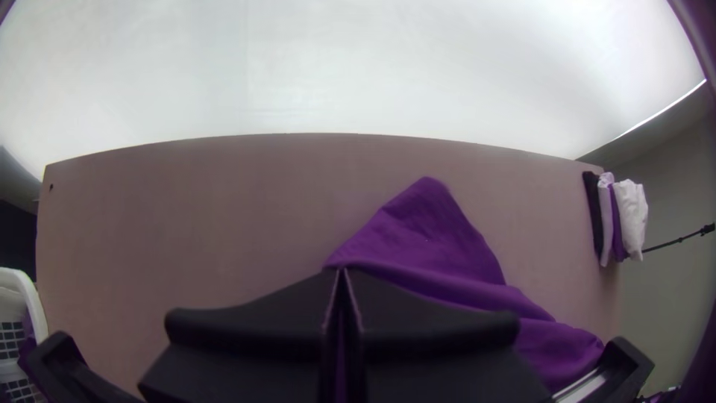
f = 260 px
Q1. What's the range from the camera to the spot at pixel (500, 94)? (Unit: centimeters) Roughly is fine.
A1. 35 centimeters

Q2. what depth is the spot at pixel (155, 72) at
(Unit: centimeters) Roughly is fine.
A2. 22 centimeters

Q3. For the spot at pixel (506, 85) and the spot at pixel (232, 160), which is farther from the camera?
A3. the spot at pixel (506, 85)

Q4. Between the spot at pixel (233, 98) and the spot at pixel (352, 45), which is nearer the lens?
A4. the spot at pixel (352, 45)

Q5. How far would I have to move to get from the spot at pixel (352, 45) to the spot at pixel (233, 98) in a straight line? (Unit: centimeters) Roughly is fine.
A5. 17 centimeters

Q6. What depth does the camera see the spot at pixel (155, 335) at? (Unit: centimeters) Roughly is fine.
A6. 14 centimeters

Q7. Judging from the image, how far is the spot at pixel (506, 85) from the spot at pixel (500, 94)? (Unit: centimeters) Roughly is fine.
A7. 2 centimeters

